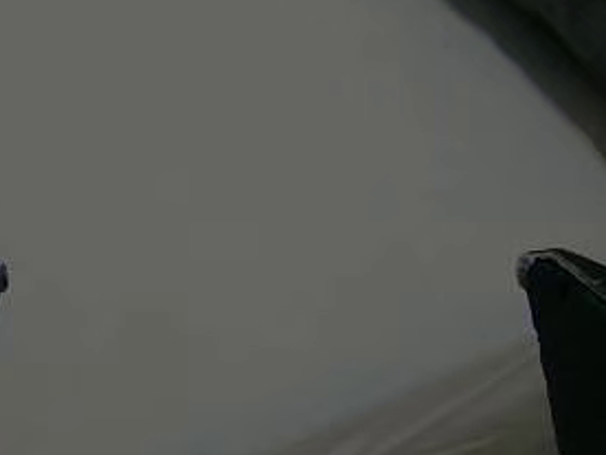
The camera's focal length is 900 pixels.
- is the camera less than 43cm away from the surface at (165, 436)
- Yes
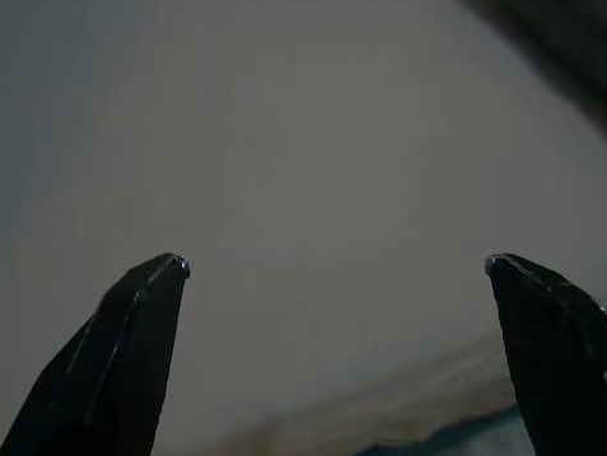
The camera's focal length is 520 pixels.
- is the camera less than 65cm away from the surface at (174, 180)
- Yes
